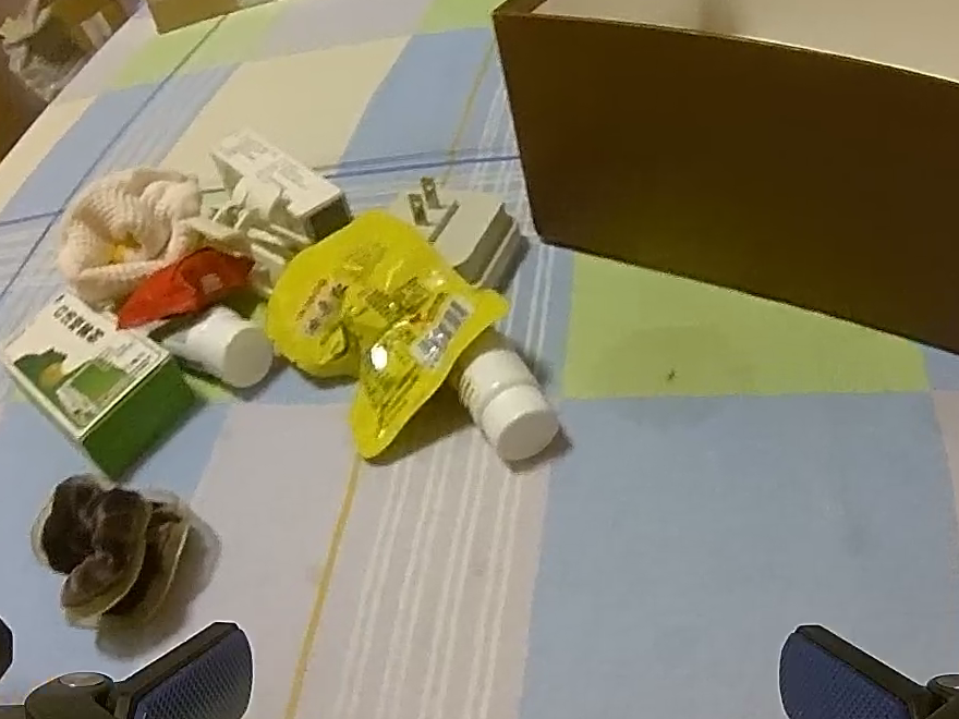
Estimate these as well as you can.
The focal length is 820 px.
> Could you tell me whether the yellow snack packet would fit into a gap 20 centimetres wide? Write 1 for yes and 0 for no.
1
